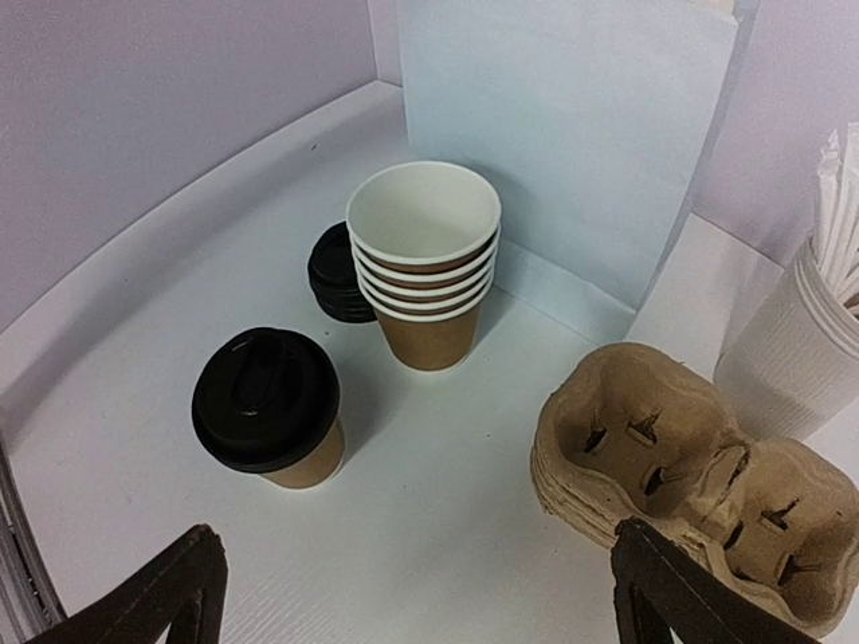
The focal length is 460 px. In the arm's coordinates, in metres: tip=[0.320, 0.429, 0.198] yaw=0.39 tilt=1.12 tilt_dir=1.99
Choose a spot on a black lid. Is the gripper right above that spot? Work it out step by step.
Black lid: at (266, 400)
Spot straight below the gripper: (441, 601)
Gap right in the image ≈ -0.087 m
Gap up in the image ≈ 0.096 m
Image right, in the arm's axes = (cos(yaw), sin(yaw)) = (cos(0.39), sin(0.39)) = (0.925, 0.380)
Image up, in the arm's axes = (-sin(yaw), cos(yaw)) = (-0.380, 0.925)
Move = gap right × image right + gap up × image up = -0.087 × (0.925, 0.380) + 0.096 × (-0.380, 0.925) = (-0.117, 0.056) m
Goal = tip + move = (0.320, 0.429) + (-0.117, 0.056) = (0.203, 0.485) m
Length of the move = √((-0.117)² + 0.056²) = 0.130 m
Lined up (within 0.02 m)? 0.130 ≥ 0.02, so no
